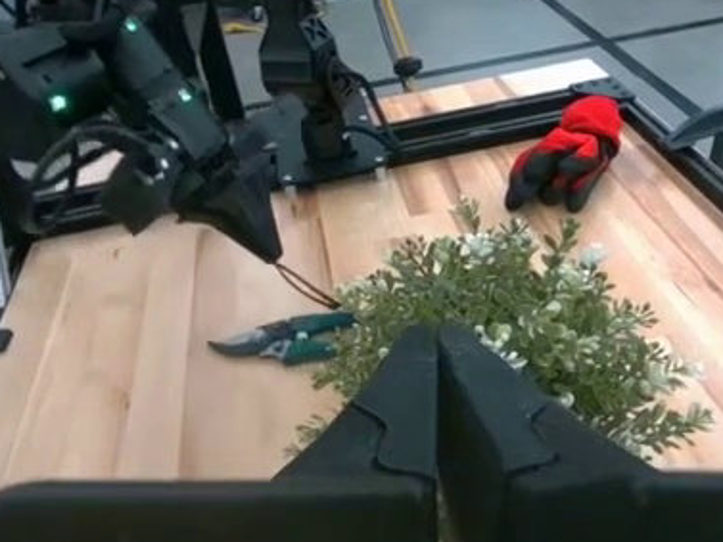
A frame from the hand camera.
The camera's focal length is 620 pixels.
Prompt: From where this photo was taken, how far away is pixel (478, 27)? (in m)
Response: 3.249 meters or so.

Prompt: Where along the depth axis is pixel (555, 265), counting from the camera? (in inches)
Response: 10.9 inches.

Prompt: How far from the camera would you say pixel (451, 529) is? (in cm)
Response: The camera is 8.7 centimeters from pixel (451, 529).

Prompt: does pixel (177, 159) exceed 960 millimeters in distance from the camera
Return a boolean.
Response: false

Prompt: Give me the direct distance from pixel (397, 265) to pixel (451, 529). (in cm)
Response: 22.9 centimeters

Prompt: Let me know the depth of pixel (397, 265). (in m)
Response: Close to 0.313 meters.

